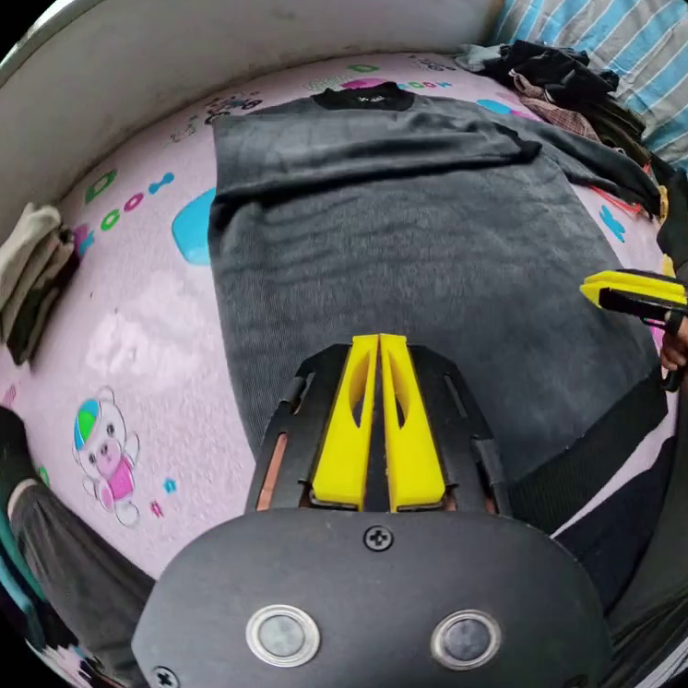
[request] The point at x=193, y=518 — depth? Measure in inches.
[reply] 6.6 inches.
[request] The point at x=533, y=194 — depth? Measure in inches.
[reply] 10.3 inches.
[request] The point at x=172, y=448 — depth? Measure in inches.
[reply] 7.3 inches.
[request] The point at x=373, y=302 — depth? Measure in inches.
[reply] 8.4 inches.
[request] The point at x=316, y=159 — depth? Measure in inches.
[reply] 10.5 inches.
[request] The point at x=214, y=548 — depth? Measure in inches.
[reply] 1.7 inches.
